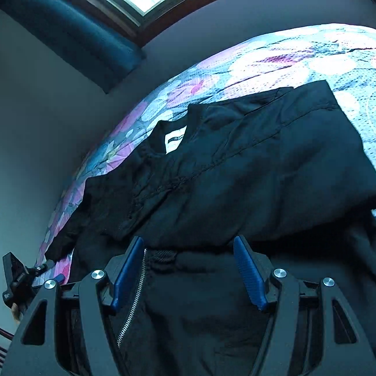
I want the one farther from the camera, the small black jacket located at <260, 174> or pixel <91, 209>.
pixel <91, 209>
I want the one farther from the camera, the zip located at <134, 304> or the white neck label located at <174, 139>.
the white neck label
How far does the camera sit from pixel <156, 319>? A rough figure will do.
13 centimeters
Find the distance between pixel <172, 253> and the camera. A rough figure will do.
17 centimeters
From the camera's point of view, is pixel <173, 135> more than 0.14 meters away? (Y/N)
Y
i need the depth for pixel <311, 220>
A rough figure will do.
10 centimeters
